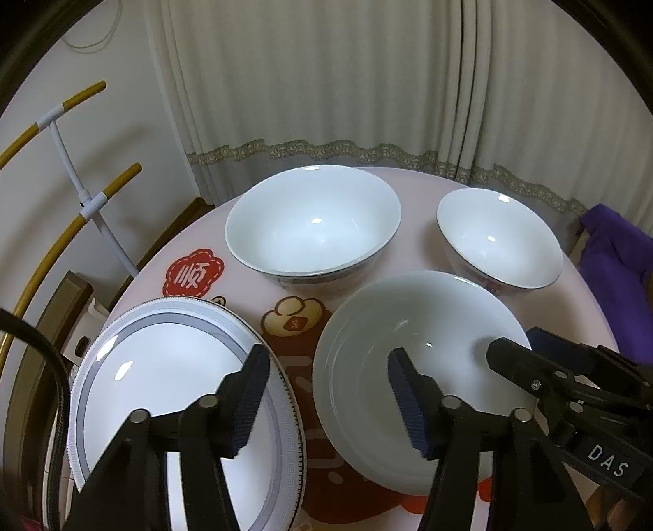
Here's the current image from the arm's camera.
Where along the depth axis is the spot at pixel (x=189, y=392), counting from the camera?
16.3cm.
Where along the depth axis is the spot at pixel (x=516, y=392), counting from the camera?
9.5cm.
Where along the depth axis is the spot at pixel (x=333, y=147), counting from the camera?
109.7cm.
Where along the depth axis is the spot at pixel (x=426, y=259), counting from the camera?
24.5cm.
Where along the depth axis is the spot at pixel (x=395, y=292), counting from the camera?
14.8cm.
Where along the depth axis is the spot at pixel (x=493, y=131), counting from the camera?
79.2cm.
